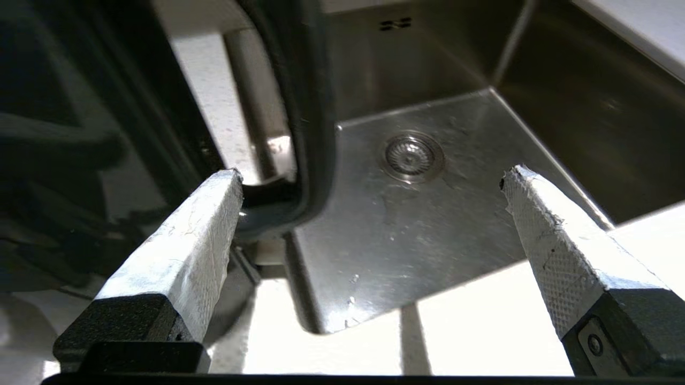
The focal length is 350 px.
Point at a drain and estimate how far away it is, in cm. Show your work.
Location: (410, 154)
Opposite edges: (379, 157), (443, 157)
Apparent size = 443 − 379 = 64 px
Real size ≈ 11.3 cm
Depth = focal length × real size / apparent size = 350 × 11.3 / 64 = 61.8 cm
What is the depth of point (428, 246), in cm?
52.3
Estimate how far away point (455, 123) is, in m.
0.662
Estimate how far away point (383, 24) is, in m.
0.514
